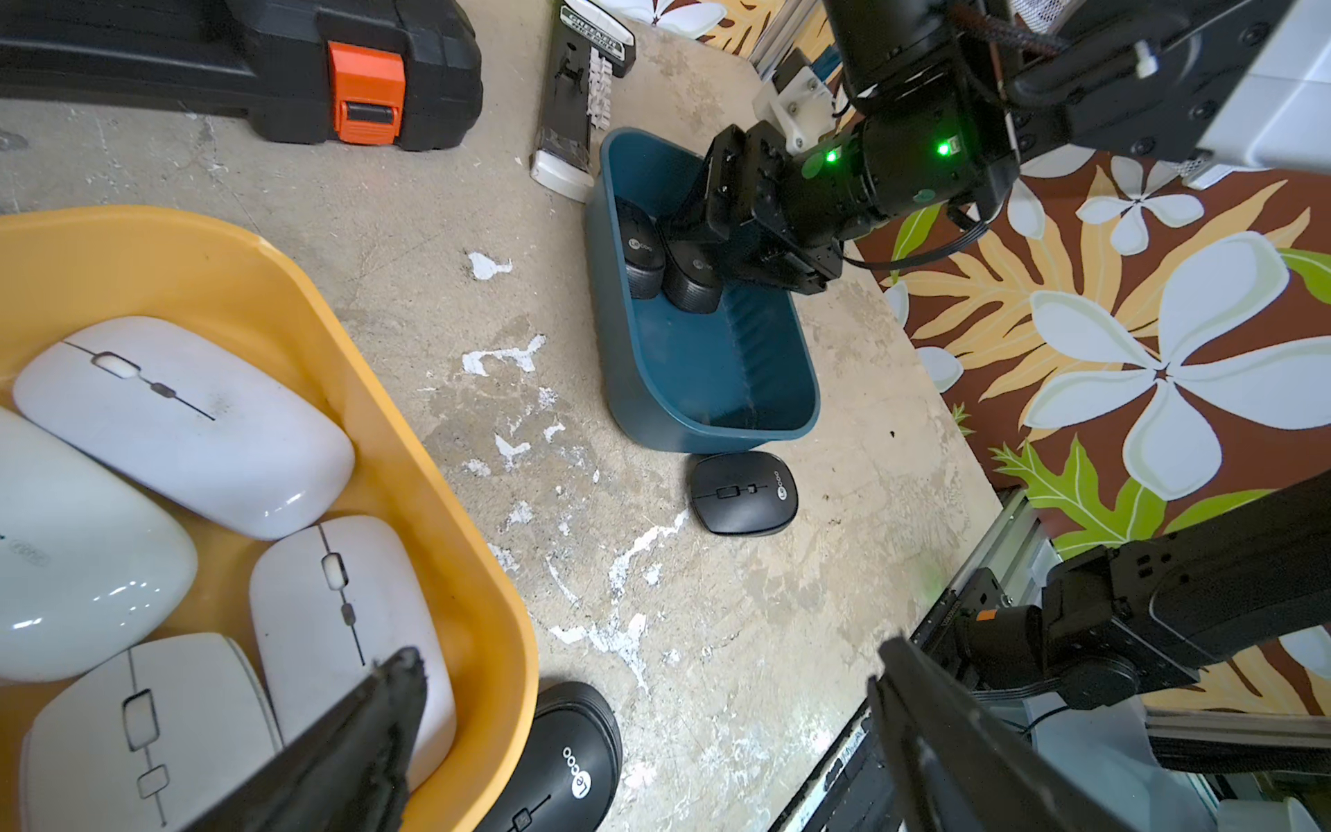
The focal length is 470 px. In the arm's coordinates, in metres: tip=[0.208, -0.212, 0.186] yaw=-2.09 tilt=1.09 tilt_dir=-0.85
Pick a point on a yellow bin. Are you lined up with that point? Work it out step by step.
Yellow bin: pixel (141, 270)
Spot straight below the gripper: (498, 685)
Gap right in the image ≈ -0.163 m
Gap up in the image ≈ 0.136 m
Image right, in the arm's axes = (cos(yaw), sin(yaw)) = (cos(-2.09), sin(-2.09)) = (-0.496, -0.868)
Image up, in the arm's axes = (-sin(yaw), cos(yaw)) = (0.868, -0.496)
Move = gap right * image right + gap up * image up = -0.163 * (-0.496, -0.868) + 0.136 * (0.868, -0.496) = (0.199, 0.074) m
Target = tip + move = (0.208, -0.212) + (0.199, 0.074) = (0.407, -0.138) m
Length of the move = sqrt(0.199^2 + 0.074^2) = 0.212 m
Lined up (within 0.02 m)? 0.212 >= 0.02, so no
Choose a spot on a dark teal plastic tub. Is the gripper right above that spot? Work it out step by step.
Dark teal plastic tub: pixel (709, 379)
Spot straight below the gripper: (498, 685)
Gap right in the image ≈ 0.152 m
Gap up in the image ≈ 0.215 m
Image right, in the arm's axes = (cos(yaw), sin(yaw)) = (cos(-2.09), sin(-2.09)) = (-0.496, -0.868)
Image up, in the arm's axes = (-sin(yaw), cos(yaw)) = (0.868, -0.496)
Move = gap right * image right + gap up * image up = 0.152 * (-0.496, -0.868) + 0.215 * (0.868, -0.496) = (0.111, -0.239) m
Target = tip + move = (0.208, -0.212) + (0.111, -0.239) = (0.319, -0.451) m
Length of the move = sqrt(0.111^2 + (-0.239)^2) = 0.264 m
Lined up (within 0.02 m)? 0.264 >= 0.02, so no
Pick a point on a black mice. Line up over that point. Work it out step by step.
Black mice: pixel (742, 487)
Spot straight below the gripper: (498, 685)
Gap right in the image ≈ 0.159 m
Gap up in the image ≈ 0.119 m
Image right, in the arm's axes = (cos(yaw), sin(yaw)) = (cos(-2.09), sin(-2.09)) = (-0.496, -0.868)
Image up, in the arm's axes = (-sin(yaw), cos(yaw)) = (0.868, -0.496)
Move = gap right * image right + gap up * image up = 0.159 * (-0.496, -0.868) + 0.119 * (0.868, -0.496) = (0.024, -0.197) m
Target = tip + move = (0.208, -0.212) + (0.024, -0.197) = (0.232, -0.409) m
Length of the move = sqrt(0.024^2 + (-0.197)^2) = 0.198 m
Already lined up (within 0.02 m)? 0.198 >= 0.02, so no
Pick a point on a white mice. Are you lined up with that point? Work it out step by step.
White mice: pixel (136, 391)
Spot straight below the gripper: (498, 685)
Gap right in the image ≈ -0.150 m
Gap up in the image ≈ 0.093 m
Image right, in the arm's axes = (cos(yaw), sin(yaw)) = (cos(-2.09), sin(-2.09)) = (-0.496, -0.868)
Image up, in the arm's axes = (-sin(yaw), cos(yaw)) = (0.868, -0.496)
Move = gap right * image right + gap up * image up = -0.150 * (-0.496, -0.868) + 0.093 * (0.868, -0.496) = (0.155, 0.084) m
Target = tip + move = (0.208, -0.212) + (0.155, 0.084) = (0.363, -0.128) m
Length of the move = sqrt(0.155^2 + 0.084^2) = 0.176 m
Lined up (within 0.02 m)? 0.176 >= 0.02, so no
